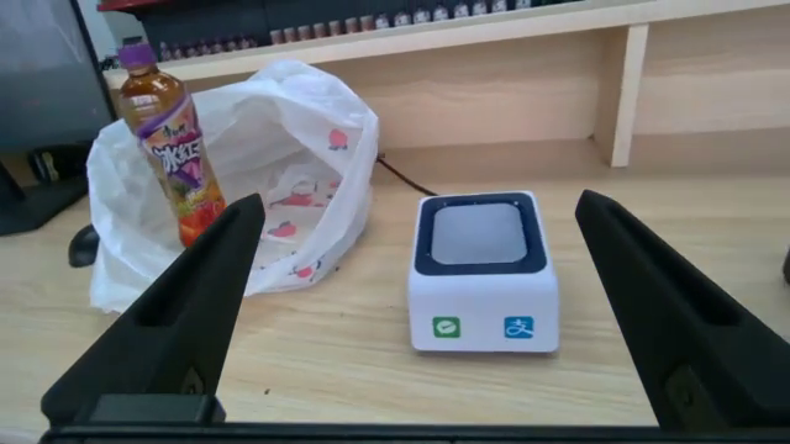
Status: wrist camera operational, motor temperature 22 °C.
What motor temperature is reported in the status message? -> The reported motor temperature is 22 °C.
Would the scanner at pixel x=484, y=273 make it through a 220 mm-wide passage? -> Yes.
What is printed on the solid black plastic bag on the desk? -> The plastic bag is white rather than black, and it bears pink and red printed designs.
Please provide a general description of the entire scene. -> The photo shows a light wooden desk viewed between dark gripper parts. A boxy payment device and a plastic bag with a drink are on the desk, and a wooden shelf runs along the back. Part of a dark screen is visible on the left.
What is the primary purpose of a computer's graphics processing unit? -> A graphics processing unit primarily performs the calculations required to render images and video.
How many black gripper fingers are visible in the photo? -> Two gripper fingers.
